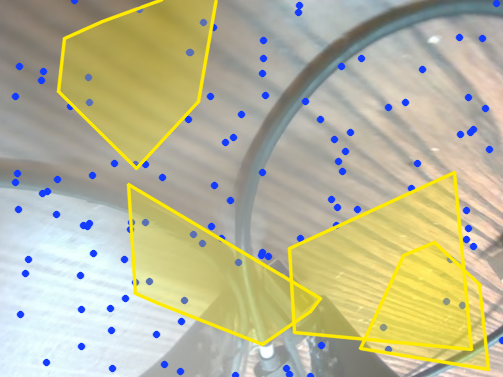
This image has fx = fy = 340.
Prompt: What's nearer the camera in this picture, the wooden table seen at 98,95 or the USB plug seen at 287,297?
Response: The wooden table

